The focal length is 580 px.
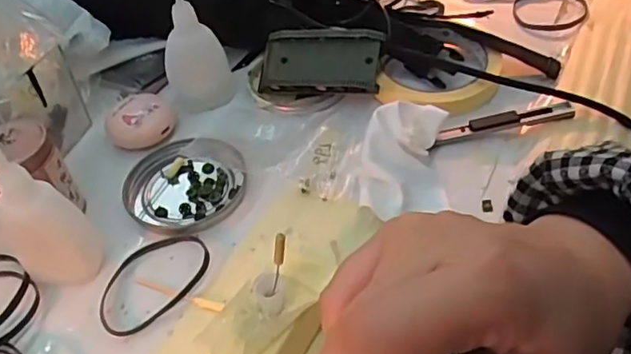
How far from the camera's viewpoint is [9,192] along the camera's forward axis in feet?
0.969

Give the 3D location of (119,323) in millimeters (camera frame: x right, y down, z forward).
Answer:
(-107, 80, 317)

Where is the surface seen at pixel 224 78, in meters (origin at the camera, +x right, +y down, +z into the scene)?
(-0.069, -0.074, 0.435)

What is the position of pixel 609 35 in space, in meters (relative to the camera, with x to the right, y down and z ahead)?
(0.229, -0.110, 0.450)

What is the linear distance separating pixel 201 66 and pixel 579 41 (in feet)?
0.958

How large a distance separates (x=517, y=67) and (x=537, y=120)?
0.063m

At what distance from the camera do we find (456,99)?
1.316ft

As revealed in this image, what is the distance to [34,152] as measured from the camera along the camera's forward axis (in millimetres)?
330

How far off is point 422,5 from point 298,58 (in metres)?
0.153

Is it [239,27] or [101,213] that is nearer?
[101,213]

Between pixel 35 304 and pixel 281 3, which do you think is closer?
pixel 35 304

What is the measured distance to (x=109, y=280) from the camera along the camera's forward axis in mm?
337

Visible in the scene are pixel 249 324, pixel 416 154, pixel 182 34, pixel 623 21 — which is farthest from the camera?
pixel 623 21

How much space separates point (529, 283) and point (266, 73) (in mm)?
314

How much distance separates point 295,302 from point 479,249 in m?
0.133

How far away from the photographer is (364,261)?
20.7cm

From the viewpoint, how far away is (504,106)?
410mm

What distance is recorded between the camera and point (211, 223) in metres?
0.357

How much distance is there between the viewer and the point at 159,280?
1.096 ft

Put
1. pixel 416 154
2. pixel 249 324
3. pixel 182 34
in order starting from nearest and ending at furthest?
1. pixel 249 324
2. pixel 416 154
3. pixel 182 34

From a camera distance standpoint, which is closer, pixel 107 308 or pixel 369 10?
pixel 107 308

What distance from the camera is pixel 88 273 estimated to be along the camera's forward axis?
33.5 cm

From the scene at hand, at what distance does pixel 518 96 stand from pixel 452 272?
27.7cm
